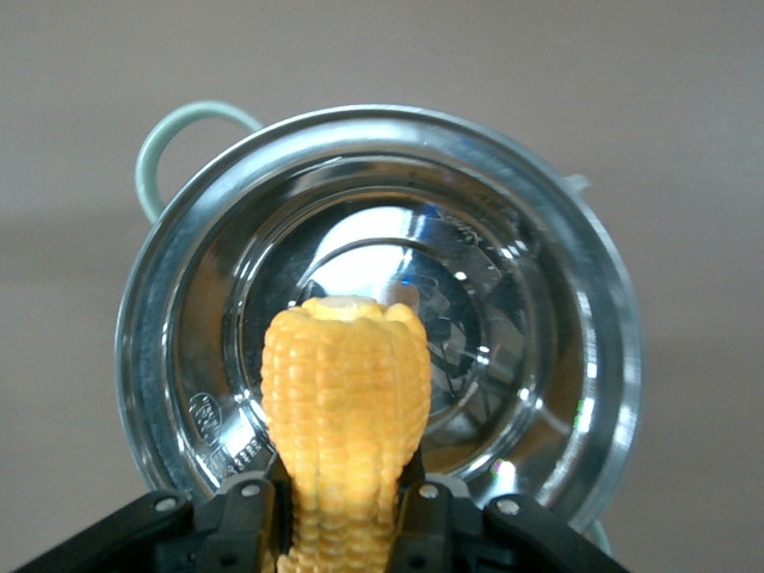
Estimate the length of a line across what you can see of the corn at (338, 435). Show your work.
Real span ≈ 4.1 cm
Opposite edges: (270, 435), (420, 435)
Span in pixels = 420 - 270 = 150 px
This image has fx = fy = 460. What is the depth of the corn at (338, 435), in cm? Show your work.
Distance from the camera = focal length × real span / span in pixels = 460 × 4.1 / 150 = 12.6 cm
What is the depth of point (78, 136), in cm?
35.0
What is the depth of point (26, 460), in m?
0.369
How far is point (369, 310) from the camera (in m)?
0.131
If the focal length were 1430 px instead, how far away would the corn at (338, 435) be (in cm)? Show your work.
Distance from the camera = focal length × real span / span in pixels = 1430 × 4.1 / 150 = 39.1 cm
